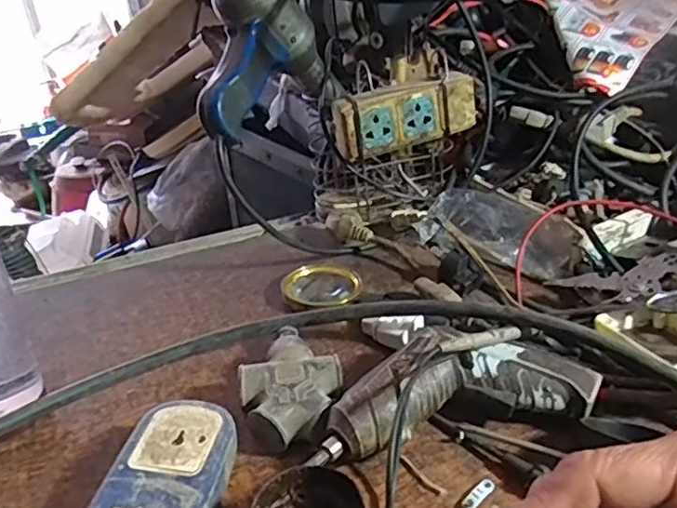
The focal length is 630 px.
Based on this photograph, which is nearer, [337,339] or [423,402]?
[423,402]

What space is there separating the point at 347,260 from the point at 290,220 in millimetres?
124

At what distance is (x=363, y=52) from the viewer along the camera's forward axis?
1.974 feet

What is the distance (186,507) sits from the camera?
324 millimetres

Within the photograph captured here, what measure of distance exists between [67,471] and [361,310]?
8.65 inches

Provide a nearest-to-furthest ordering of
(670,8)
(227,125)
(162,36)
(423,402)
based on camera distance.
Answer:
1. (423,402)
2. (227,125)
3. (670,8)
4. (162,36)

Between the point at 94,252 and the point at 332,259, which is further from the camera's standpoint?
the point at 94,252

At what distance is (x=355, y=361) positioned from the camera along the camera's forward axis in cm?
46.5

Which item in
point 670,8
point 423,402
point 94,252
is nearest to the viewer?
point 423,402

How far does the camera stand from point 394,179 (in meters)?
0.650

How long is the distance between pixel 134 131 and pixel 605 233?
5.910 feet

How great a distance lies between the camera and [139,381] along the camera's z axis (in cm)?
45.2

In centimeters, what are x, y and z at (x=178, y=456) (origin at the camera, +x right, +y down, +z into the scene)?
(-9.1, 11.4, 35.4)

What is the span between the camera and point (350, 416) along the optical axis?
36.8cm

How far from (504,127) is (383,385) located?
38.4 centimetres

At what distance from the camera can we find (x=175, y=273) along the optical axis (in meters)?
0.586

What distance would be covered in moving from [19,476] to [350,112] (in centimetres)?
37.6

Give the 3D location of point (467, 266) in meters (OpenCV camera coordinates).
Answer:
(0.109, 0.011, 0.530)

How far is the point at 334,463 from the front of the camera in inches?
14.41

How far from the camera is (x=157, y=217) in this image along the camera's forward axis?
6.125 ft

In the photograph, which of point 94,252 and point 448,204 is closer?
point 448,204

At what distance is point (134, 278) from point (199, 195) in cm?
131.8

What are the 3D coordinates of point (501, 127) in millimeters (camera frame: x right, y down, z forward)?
(173, -134, 664)
